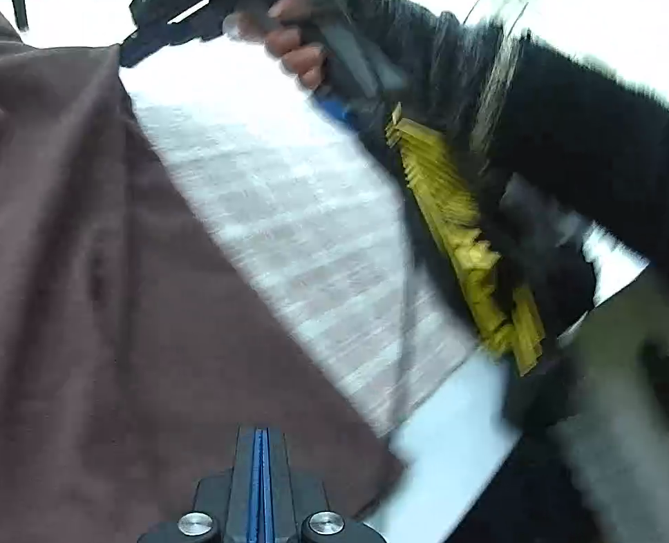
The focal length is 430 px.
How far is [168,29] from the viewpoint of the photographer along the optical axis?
271mm

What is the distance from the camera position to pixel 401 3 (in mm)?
241

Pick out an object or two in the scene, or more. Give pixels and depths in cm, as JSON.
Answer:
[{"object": "checked tablecloth", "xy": [291, 217], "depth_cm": 29.2}]

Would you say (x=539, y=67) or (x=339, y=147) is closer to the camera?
(x=539, y=67)

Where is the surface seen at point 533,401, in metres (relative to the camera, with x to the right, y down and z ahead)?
(0.145, 0.087, 0.271)

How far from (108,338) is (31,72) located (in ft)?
0.78

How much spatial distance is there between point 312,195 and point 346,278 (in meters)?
0.08

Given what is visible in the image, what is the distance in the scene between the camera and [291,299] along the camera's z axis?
246 millimetres

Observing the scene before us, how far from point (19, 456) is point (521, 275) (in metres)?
0.34

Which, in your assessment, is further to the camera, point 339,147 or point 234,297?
point 339,147

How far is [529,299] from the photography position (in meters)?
0.31

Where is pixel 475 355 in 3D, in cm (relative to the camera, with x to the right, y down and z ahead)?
(10.6, 5.9, 29.8)

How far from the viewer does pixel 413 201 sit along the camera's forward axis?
36.5 cm

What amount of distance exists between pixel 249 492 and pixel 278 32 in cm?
26.0

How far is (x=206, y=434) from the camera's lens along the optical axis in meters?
0.17

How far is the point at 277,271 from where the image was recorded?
0.834 feet

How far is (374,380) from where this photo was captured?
239mm

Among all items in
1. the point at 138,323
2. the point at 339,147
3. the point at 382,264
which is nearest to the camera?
the point at 138,323
